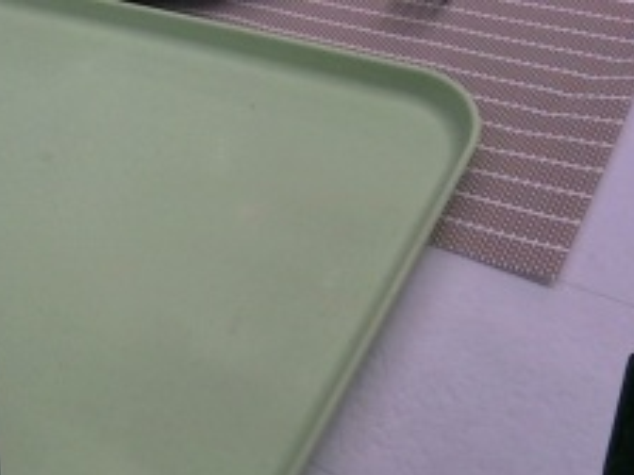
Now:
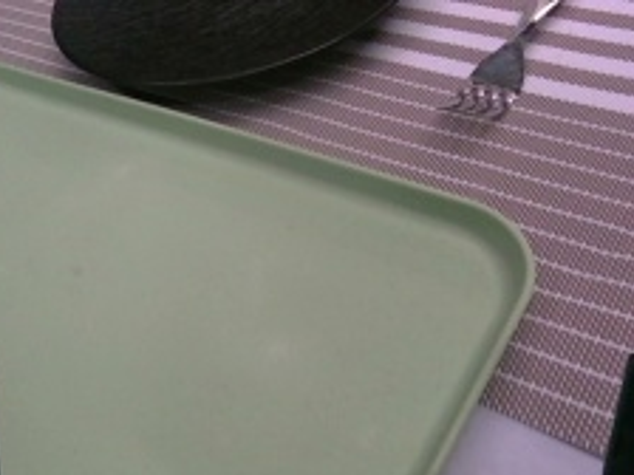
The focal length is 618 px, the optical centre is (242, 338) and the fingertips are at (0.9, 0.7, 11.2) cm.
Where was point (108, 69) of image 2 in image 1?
out of view
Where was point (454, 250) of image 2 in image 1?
[406, 118]
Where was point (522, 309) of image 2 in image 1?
[465, 164]
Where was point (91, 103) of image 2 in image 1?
[49, 2]
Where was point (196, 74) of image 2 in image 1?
out of view
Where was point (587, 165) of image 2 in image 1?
[528, 39]
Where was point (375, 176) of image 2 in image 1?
[331, 53]
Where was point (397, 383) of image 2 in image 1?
[354, 233]
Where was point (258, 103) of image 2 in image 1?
out of view
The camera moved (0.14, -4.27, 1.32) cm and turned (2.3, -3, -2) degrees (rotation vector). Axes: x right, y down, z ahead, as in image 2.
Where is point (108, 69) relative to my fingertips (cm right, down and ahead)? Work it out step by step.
In image 1: out of view, so can't triangulate
Estimated depth: about 31.4 cm
Right of the camera = (x - centre x) * depth / focal length = (108 - 242) * 31.4 / 618 = -6.8 cm
Down from the camera = (y - centre y) * depth / focal length = (69 - 338) * 31.4 / 618 = -13.7 cm
From the fingertips = (right, down, depth) - fingertips = (-6.8, -13.7, 31.4) - (0.9, 0.7, 11.2) = (-7.7, -14.4, 20.2) cm
Is that point where the fingertips would close? no
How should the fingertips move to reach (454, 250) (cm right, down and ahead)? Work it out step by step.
In image 1: (406, 118)
Lens distortion: small
With the camera's turn undone = (406, 118) rotated by (-2.3, 3, 2) degrees = (446, 149)
Shift in y = 149 - 250 = -101 px
Pixels from centre = 149 - 338 = -189 px
Depth = (focal length * move down - pixels from centre * move ahead) / shift = (618 * (-4.27) - (-189) * 1.32) / (-101) = (-2638.86 - (-249.48)) / (-101) = -2389.38 / (-101) = 23.7 cm
Right of the camera = (x - centre x) * depth / focal length = (454 - 242) * 23.7 / 618 = 8.1 cm
Down from the camera = (y - centre y) * depth / focal length = (250 - 338) * 23.7 / 618 = -3.4 cm
From the fingertips = (right, down, depth) - fingertips = (8.1, -3.4, 23.7) - (0.9, 0.7, 11.2) = (7.2, -4.1, 12.5) cm
Is that point where the fingertips would close? no
